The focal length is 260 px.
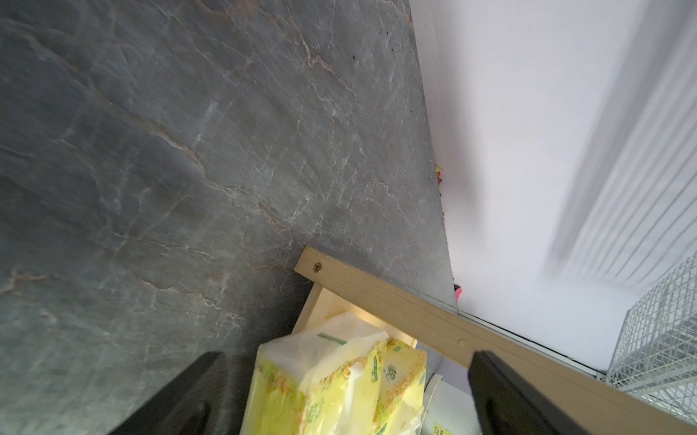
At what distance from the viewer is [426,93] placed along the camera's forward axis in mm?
308

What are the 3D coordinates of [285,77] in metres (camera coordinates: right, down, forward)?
(-0.036, -0.075, 0.147)

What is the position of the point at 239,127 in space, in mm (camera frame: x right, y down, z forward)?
(-56, -43, 132)

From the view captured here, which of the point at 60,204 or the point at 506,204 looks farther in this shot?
the point at 506,204

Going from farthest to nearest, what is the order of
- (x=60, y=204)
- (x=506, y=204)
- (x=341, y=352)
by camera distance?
1. (x=506, y=204)
2. (x=341, y=352)
3. (x=60, y=204)

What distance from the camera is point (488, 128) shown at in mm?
313

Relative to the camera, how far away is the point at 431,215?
0.399 metres

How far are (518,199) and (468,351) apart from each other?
33.2cm

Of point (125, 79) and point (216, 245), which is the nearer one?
point (125, 79)

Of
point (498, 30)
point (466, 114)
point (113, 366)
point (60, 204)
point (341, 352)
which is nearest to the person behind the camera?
point (60, 204)

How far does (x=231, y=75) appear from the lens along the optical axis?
0.405 ft

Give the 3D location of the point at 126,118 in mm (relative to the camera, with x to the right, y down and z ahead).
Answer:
(-84, -35, 97)

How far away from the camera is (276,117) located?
148 millimetres

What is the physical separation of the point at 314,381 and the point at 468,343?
0.077m

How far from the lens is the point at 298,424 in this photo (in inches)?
4.93

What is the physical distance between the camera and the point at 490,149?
1.098 feet

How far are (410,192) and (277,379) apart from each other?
239mm

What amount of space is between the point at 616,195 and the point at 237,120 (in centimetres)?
41.7

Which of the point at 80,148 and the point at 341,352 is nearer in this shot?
the point at 80,148

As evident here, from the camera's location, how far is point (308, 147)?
172 millimetres

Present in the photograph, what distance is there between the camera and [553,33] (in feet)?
0.721

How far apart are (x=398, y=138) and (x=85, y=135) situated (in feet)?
0.755

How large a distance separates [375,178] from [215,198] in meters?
0.150
